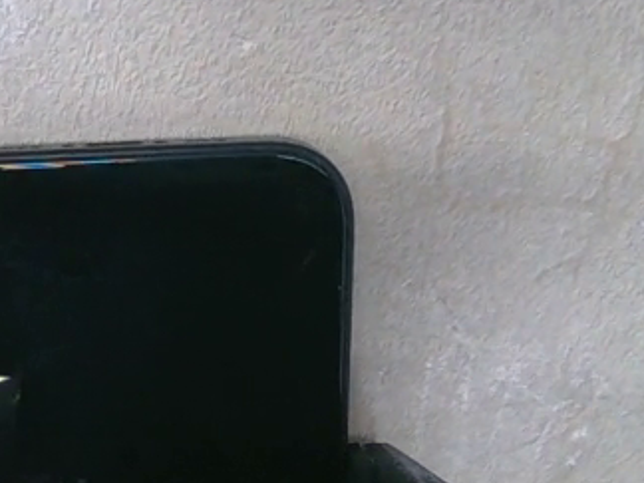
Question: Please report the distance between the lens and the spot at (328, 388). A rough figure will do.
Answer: 140 millimeters, roughly.

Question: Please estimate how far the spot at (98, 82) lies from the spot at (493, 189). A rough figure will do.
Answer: That's roughly 63 millimeters.

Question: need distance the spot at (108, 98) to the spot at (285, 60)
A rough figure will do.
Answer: I'd say 27 millimeters.

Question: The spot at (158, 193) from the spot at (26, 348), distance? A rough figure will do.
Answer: It comes to 33 millimeters.

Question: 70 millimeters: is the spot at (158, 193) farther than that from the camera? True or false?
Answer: true

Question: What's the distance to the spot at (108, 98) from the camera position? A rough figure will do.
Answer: 127 millimeters, roughly.

